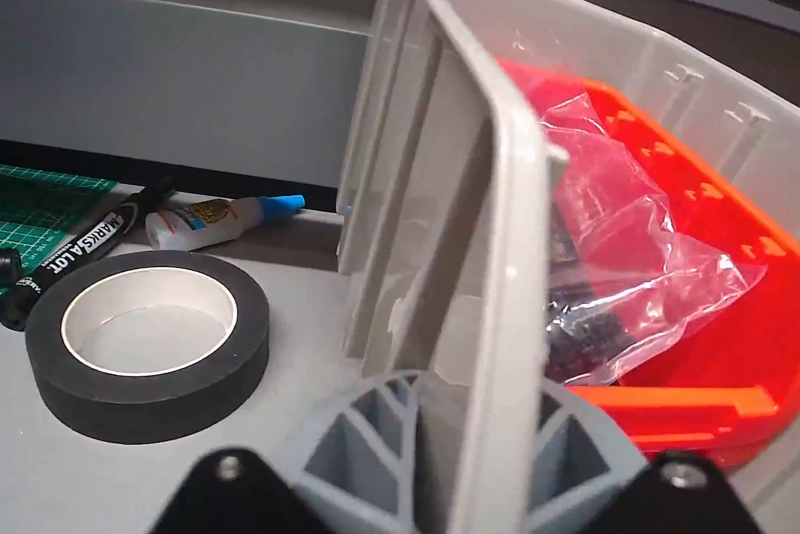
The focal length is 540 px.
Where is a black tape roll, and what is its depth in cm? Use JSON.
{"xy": [147, 408], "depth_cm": 20.7}
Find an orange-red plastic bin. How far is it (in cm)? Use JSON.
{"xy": [784, 323], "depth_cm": 15.2}
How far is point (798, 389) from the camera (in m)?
0.148
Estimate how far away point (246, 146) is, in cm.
27.3
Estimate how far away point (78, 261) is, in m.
0.287
